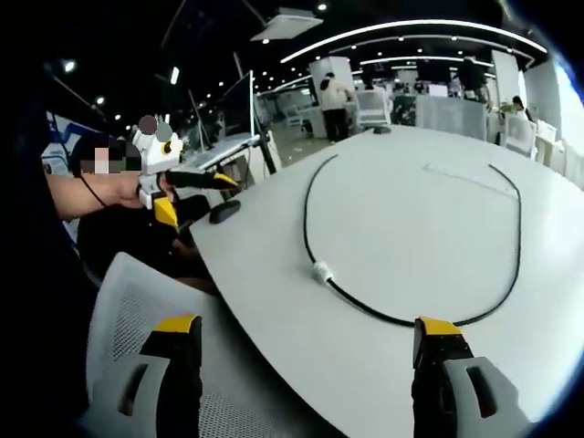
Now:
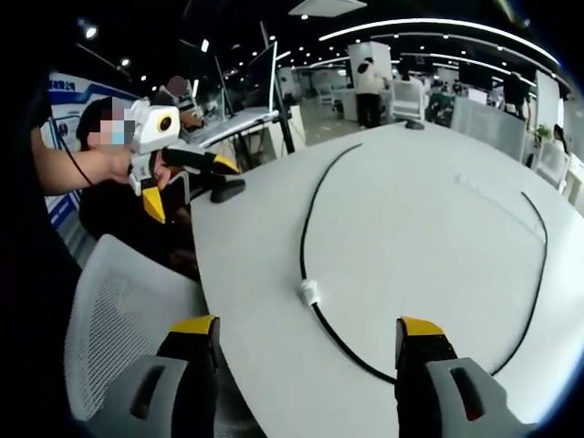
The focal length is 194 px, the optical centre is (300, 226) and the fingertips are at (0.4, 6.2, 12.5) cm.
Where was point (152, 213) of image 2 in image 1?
[166, 219]
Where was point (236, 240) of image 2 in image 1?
[244, 249]
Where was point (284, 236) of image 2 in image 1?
[287, 237]
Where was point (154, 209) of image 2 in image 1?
[168, 215]
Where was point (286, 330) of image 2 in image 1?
[310, 306]
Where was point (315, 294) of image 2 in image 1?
[327, 271]
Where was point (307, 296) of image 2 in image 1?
[321, 275]
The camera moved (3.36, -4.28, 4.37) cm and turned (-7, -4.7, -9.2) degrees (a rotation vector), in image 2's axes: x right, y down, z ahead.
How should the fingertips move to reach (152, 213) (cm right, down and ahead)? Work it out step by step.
In image 1: (166, 219)
Lens distortion: too large to triangulate
Depth ~ 18.1 cm
Right of the camera ~ -17.7 cm
Down from the camera ~ -1.7 cm
From the fingertips = (right, down, depth) - fingertips = (-17.7, -1.7, 18.1) - (0.4, 6.2, 12.5) = (-18.1, -7.9, 5.6) cm
Would the fingertips close on that exact spot? no
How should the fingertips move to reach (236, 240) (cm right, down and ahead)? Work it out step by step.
In image 1: (244, 249)
Lens distortion: small
Corrected for the turn = (244, 249) rotated by (7, 4.7, 9.2) degrees = (260, 217)
Parallax in x = 260 - 236 = 24 px
Pixels from centre = 260 - 300 = -40 px
Depth = (focal length * move right - pixels from centre * move ahead) / parallax = (194 * 3.36 - (-40) * 4.37) / 24 = (651.84 - (-174.8)) / 24 = 826.64 / 24 = 34.4 cm
Right of the camera ~ -11.9 cm
Down from the camera ~ 2.5 cm
From the fingertips = (right, down, depth) - fingertips = (-11.9, 2.5, 34.4) - (0.4, 6.2, 12.5) = (-12.3, -3.7, 21.9) cm
Would the fingertips close on that exact spot? no
